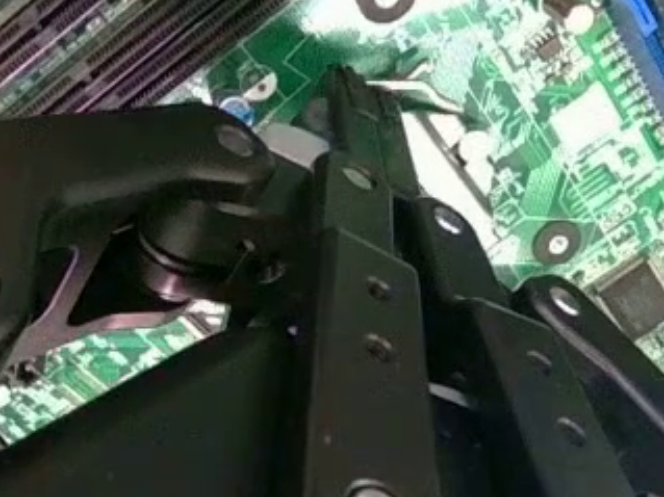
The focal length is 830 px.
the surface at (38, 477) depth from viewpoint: 6 cm.
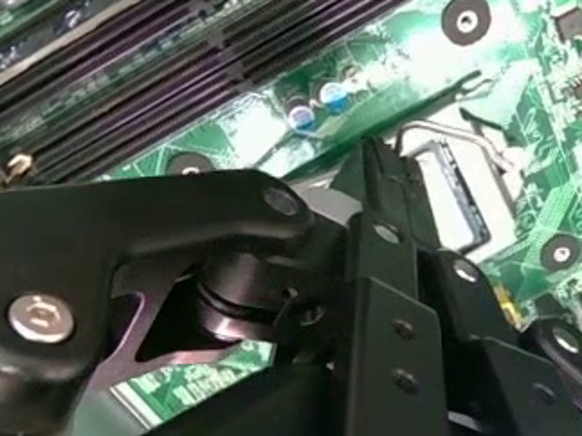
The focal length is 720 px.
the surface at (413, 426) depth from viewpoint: 8 cm.
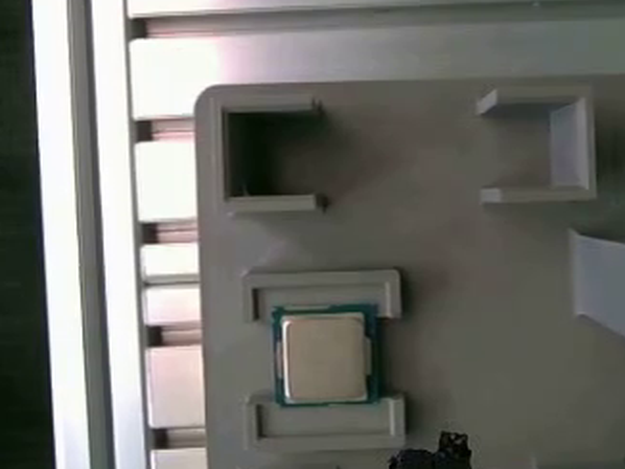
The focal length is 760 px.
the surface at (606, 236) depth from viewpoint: 28 cm.
